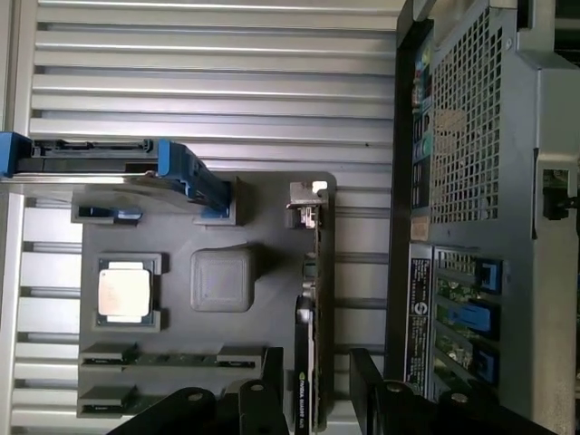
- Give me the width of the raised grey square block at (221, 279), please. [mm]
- 30 millimetres, roughly.
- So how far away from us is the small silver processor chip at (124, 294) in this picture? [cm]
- It's about 28.5 centimetres away.
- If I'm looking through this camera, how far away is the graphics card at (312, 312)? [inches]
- The depth is 8.9 inches.
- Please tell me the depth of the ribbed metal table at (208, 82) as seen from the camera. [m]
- Somewhere near 0.315 metres.
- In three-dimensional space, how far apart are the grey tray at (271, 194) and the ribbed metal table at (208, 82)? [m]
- Approximately 0.115 metres.
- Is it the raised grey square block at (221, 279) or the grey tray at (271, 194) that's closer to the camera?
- That's the raised grey square block.
